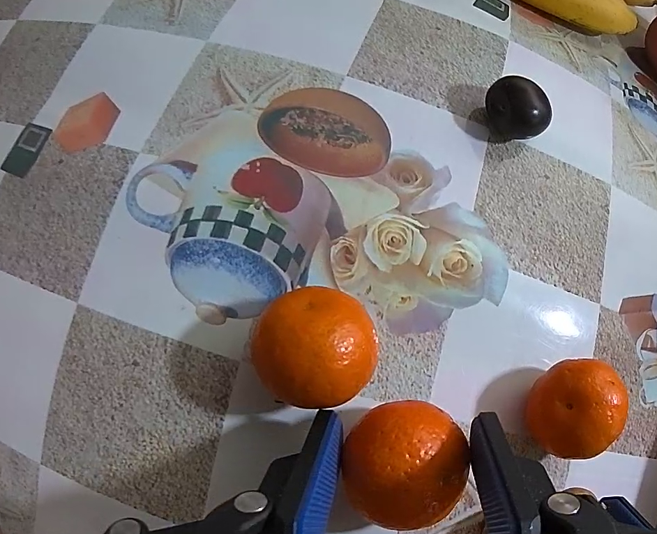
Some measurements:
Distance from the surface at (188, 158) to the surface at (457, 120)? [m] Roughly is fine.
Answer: approximately 0.11 metres
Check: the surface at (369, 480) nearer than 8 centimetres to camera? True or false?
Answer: false
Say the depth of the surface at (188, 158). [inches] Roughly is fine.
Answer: approximately 6 inches
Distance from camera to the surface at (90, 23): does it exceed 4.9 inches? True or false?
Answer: true
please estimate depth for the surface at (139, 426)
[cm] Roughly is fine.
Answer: approximately 13 centimetres
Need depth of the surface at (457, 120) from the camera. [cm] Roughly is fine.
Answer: approximately 17 centimetres
